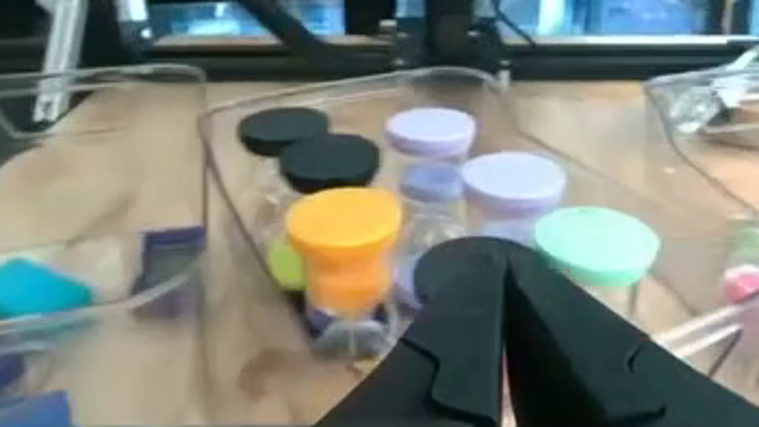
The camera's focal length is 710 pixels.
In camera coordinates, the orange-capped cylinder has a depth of 261 mm.
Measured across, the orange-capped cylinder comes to 33 mm.
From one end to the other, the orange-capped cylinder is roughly 49 mm.
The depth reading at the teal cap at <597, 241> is 253 mm.
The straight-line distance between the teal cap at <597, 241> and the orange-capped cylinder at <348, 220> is 91 mm.
